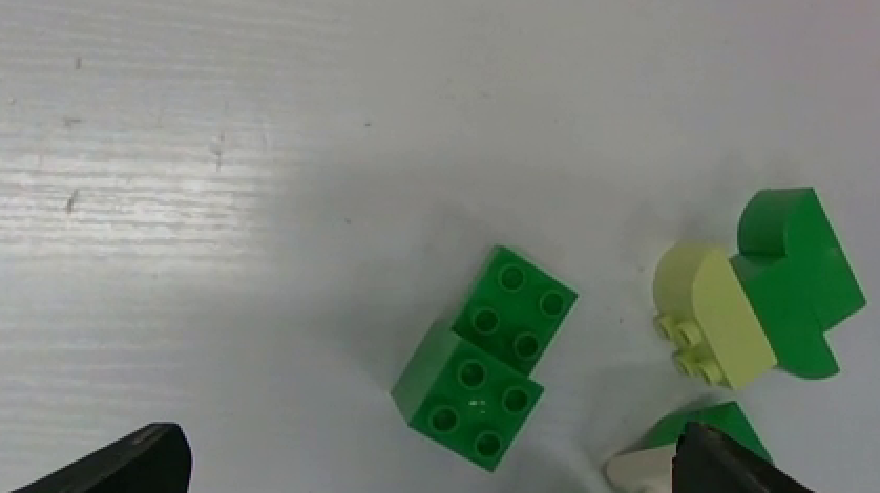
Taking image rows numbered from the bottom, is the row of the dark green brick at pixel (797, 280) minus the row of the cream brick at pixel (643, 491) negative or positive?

positive

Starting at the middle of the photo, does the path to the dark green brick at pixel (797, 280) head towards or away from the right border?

towards

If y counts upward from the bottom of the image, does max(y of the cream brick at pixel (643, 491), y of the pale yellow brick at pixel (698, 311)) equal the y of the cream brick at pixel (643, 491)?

no

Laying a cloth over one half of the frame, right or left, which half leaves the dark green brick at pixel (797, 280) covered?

right

